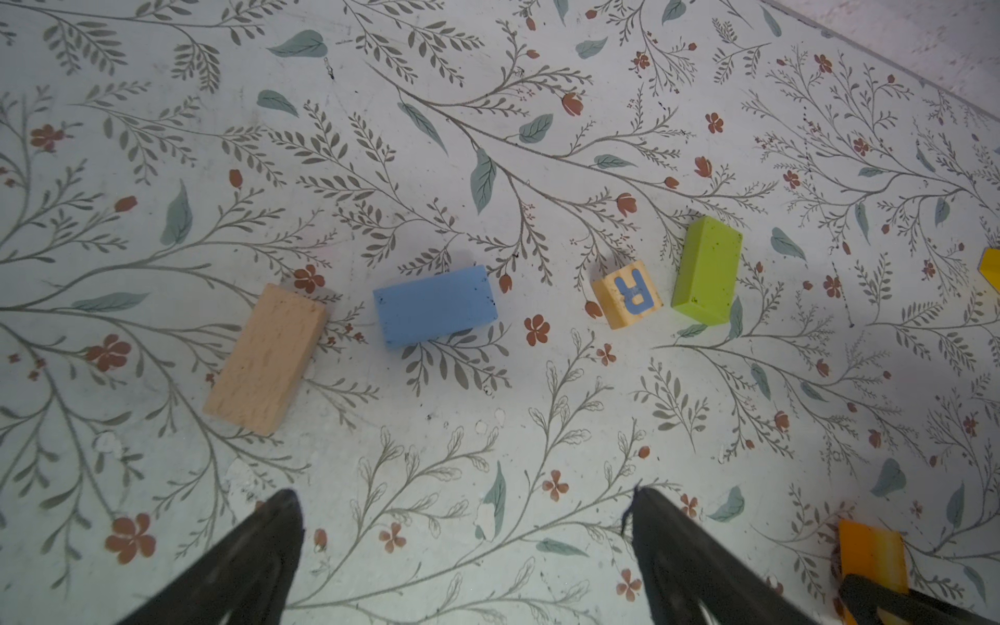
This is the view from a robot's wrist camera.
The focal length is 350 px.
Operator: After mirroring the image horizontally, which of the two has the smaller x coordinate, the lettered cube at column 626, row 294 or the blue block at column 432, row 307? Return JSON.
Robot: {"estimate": "the lettered cube"}
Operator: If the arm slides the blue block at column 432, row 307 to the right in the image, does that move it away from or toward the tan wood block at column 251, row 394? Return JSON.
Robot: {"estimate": "away from"}
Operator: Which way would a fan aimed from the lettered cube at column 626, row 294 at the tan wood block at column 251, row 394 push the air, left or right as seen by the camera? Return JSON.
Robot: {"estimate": "left"}
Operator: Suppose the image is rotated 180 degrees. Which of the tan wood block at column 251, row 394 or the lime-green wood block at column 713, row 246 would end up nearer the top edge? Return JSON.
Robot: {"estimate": "the tan wood block"}
